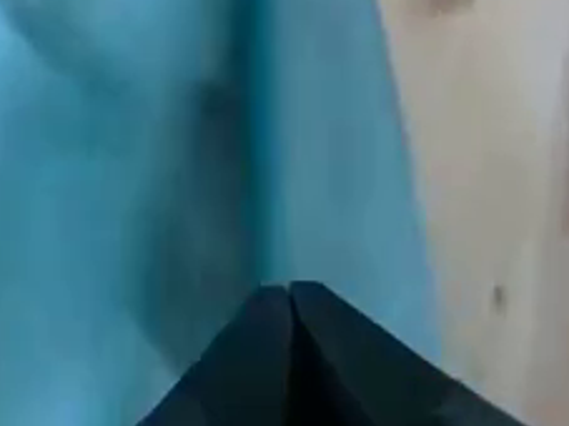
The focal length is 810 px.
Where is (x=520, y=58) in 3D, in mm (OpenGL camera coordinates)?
(103, 68, -367)

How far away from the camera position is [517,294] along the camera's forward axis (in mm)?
285

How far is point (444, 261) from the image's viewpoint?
12.13 inches

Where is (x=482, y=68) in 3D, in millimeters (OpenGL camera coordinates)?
(88, 65, -374)

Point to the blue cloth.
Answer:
(48, 221)

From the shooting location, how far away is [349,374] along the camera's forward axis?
7.9 cm

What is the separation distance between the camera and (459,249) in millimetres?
310

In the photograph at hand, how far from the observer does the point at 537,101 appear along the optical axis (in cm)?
34.3

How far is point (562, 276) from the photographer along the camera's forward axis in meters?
0.282

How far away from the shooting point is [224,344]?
3.34 inches

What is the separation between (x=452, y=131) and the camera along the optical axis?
355 mm
